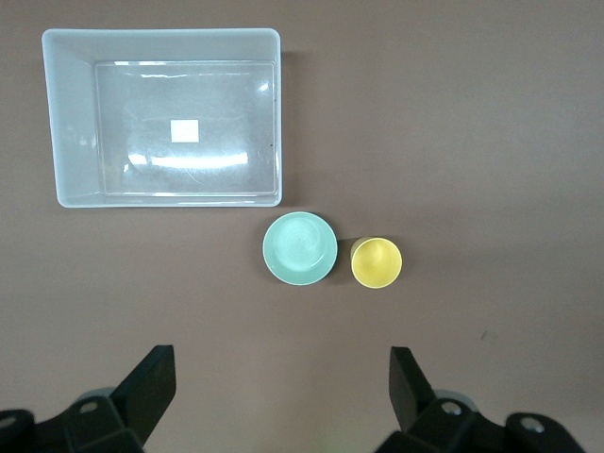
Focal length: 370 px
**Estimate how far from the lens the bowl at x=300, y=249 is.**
Along the camera's viewing axis, the bowl at x=300, y=249 is 63.0 cm out.

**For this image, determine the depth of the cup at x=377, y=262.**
The range from the camera to the cup at x=377, y=262 is 60.4 cm.

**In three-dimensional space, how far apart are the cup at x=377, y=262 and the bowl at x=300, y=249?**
The direct distance between the cup at x=377, y=262 and the bowl at x=300, y=249 works out to 13.2 cm.

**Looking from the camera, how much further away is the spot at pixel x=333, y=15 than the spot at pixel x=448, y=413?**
From the viewpoint, the spot at pixel x=333, y=15 is farther than the spot at pixel x=448, y=413 by approximately 47.8 cm.

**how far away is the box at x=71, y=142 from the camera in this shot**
Along the camera's viewing axis, the box at x=71, y=142 is 54.5 cm out.

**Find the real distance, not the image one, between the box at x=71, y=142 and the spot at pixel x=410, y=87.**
From the box at x=71, y=142 to the spot at pixel x=410, y=87 it is 53.5 cm.

